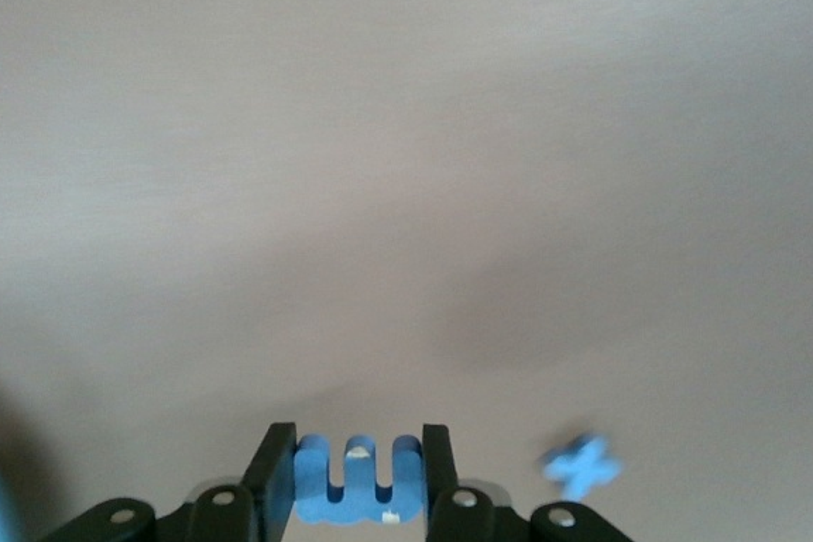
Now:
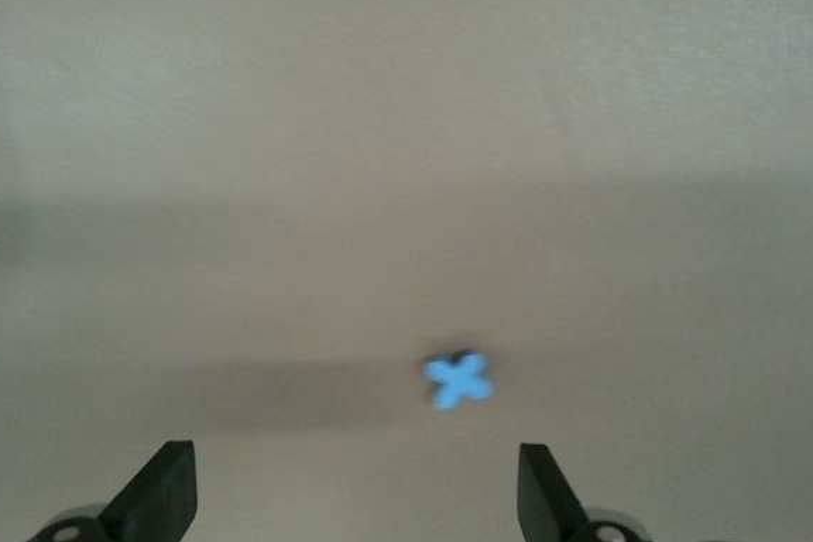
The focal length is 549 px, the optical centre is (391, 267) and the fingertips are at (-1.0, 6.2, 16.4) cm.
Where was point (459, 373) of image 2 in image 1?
[581, 463]
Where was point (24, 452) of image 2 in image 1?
out of view
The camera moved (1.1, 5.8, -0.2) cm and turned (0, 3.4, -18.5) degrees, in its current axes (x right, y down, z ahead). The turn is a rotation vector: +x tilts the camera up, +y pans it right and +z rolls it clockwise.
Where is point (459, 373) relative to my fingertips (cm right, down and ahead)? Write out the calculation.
In image 1: (581, 463)
Lens distortion: small
Without the rotation = (581, 463) rotated by (0, -3.4, 18.5) degrees = (475, 504)
Shift in y = 504 - 373 = 131 px
Pixels from centre = 504 - 267 = 237 px
Depth = (focal length × move down - pixels from centre × move ahead) / shift = (549 × 5.8 - 237 × (-0.2)) / 131 = (3184.2 - (-47.4)) / 131 = 3231.6 / 131 = 24.7 cm
Right of the camera = (x - centre x) × depth / focal length = (459 - 391) × 24.7 / 549 = 3.1 cm
Down from the camera = (y - centre y) × depth / focal length = (373 - 267) × 24.7 / 549 = 4.8 cm
Offset = (right, down, depth) - fingertips = (3.1, 4.8, 24.7) - (-1.0, 6.2, 16.4) = (4.1, -1.4, 8.3) cm
Between the fingers? no
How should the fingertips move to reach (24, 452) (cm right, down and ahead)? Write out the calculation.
In image 1: out of view, so can't triangulate
Estimated depth ≈ 26.8 cm
Right of the camera ≈ -18.1 cm
Down from the camera ≈ 9.2 cm
Offset = (right, down, depth) - fingertips = (-18.1, 9.2, 26.8) - (-1.0, 6.2, 16.4) = (-17.1, 3.0, 10.4) cm
Between the fingers? no
